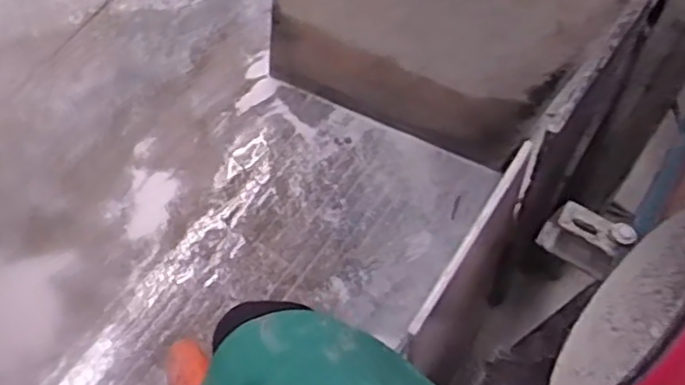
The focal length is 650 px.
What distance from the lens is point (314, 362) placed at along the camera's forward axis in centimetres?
62.6

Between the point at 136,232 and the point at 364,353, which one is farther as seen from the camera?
the point at 136,232

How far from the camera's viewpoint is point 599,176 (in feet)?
3.952

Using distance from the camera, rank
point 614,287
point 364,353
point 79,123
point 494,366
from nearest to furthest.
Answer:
point 364,353 → point 614,287 → point 494,366 → point 79,123

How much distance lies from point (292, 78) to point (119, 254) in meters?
0.562

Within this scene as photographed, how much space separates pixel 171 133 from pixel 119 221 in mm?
242

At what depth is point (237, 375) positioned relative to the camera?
65.3 cm

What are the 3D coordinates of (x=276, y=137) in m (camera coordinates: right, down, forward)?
(-0.153, -0.123, 1.464)

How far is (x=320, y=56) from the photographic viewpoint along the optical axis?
1.359 meters

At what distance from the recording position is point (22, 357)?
121.5 centimetres

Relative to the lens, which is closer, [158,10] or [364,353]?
[364,353]

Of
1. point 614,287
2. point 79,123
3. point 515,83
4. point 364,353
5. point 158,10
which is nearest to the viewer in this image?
point 364,353

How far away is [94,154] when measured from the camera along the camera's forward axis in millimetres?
1390

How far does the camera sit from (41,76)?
1.443 meters

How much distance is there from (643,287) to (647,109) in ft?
1.240

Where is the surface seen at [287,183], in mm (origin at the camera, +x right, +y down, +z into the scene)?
(-125, -19, 1419)

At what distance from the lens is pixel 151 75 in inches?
58.17

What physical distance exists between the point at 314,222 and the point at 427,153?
0.306 metres

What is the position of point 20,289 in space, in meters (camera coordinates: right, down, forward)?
(-0.648, 0.197, 1.222)

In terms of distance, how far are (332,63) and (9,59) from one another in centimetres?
76.4

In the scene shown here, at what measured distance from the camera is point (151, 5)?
5.110ft

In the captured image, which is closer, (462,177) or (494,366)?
(494,366)

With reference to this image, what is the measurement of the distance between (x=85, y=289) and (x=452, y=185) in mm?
820
